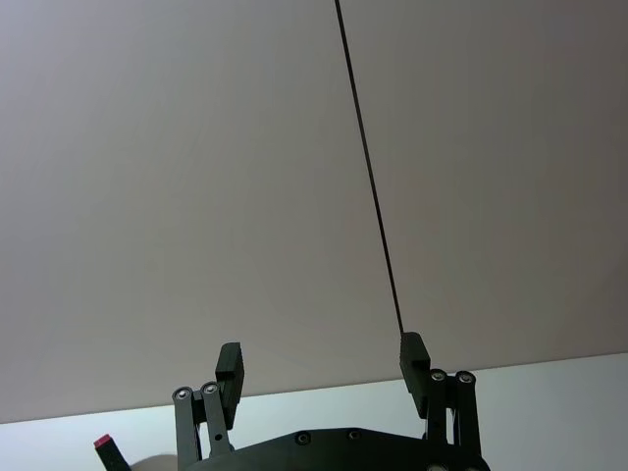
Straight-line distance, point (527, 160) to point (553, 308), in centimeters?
I get 18.3 centimeters.
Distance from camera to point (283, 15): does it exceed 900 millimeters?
nope
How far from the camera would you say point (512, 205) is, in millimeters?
422 millimeters, roughly.
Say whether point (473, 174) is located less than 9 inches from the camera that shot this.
nope
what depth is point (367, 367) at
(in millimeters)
Close to 518 millimeters.
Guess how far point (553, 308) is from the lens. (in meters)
About 0.454 meters.
